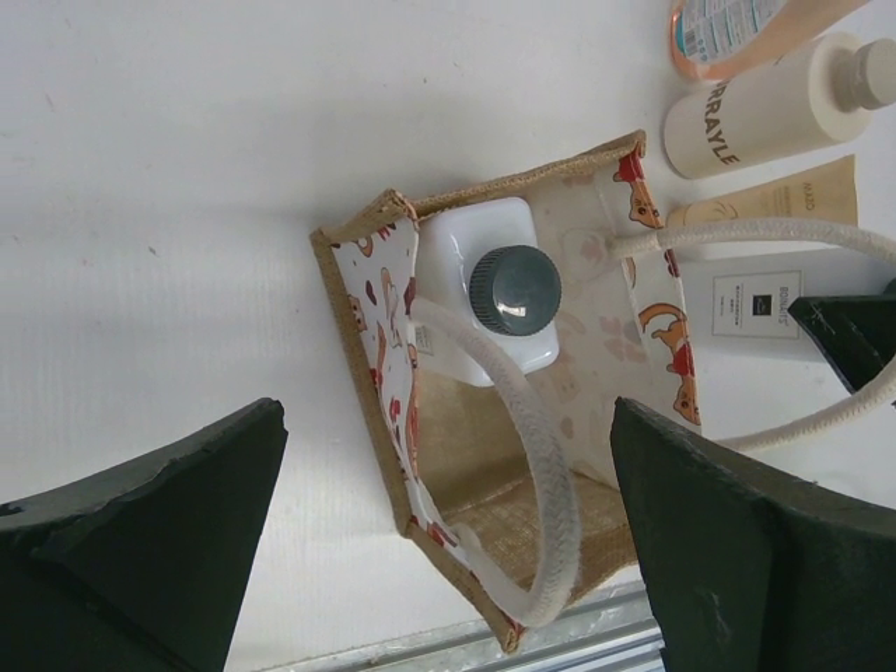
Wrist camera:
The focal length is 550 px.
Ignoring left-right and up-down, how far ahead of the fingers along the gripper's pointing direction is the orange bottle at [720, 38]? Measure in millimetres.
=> 362 millimetres
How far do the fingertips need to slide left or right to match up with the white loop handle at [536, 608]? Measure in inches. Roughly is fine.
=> 1 inch right
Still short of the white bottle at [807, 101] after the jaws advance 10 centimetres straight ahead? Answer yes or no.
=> yes
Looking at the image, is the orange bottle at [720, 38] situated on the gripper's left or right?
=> right
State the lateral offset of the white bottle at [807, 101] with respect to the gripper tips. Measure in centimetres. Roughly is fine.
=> 22 centimetres right
